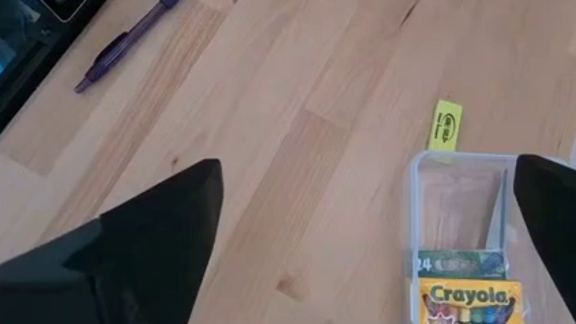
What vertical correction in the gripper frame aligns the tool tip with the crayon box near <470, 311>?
Down by 17.3 cm
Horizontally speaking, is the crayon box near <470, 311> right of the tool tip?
Yes
